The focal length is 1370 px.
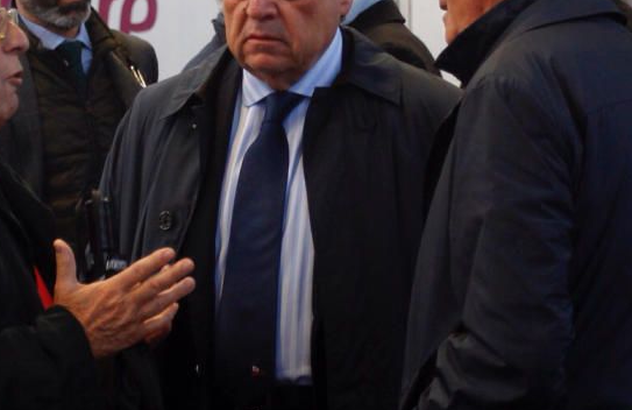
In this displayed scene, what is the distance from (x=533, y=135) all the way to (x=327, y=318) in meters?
0.68

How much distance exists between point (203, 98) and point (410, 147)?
41cm

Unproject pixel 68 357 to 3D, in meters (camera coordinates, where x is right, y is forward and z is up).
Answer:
(-0.38, 2.10, -0.24)

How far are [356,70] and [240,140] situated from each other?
0.85 feet

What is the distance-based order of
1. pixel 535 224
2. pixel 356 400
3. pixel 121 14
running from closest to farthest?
1. pixel 535 224
2. pixel 356 400
3. pixel 121 14

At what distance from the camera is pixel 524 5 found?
2015 mm

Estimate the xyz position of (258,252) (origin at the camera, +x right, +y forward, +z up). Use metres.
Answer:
(-0.10, 2.46, -0.09)

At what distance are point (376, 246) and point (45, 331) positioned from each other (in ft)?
2.09

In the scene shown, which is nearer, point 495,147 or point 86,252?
point 495,147

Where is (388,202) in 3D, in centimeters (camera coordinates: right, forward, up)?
(13, 248, 1)

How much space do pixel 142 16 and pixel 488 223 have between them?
5.45 m

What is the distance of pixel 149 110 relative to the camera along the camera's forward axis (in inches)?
107

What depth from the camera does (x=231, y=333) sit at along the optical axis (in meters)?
2.44

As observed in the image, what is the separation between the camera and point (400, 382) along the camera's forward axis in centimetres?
242

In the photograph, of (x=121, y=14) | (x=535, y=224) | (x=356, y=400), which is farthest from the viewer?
(x=121, y=14)

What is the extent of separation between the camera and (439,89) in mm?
2670

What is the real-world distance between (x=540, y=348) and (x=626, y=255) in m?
0.19

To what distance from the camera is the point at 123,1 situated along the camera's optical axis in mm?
6917

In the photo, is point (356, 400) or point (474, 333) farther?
point (356, 400)

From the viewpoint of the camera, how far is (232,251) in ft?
8.13

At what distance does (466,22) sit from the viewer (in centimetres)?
211

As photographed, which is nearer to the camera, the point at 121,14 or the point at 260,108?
the point at 260,108

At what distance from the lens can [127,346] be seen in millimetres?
2226
